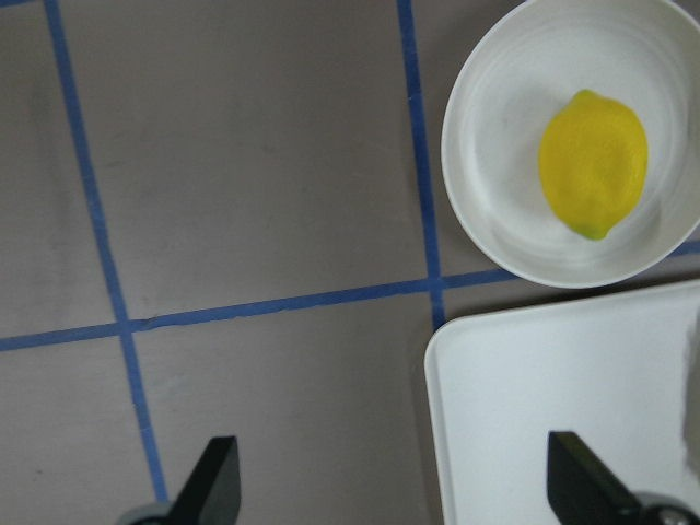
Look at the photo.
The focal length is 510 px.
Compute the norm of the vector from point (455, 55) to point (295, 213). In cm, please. roughly 15.6 cm
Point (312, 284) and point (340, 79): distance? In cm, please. About 14.7 cm, straight-line.
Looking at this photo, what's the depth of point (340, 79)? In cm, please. Somewhere near 34.7 cm.
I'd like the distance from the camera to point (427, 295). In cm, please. Around 37.9 cm.
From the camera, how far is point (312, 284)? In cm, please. Depth: 37.6 cm.
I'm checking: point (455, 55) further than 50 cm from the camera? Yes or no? No
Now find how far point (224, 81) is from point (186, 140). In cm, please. It comes to 4.9 cm.
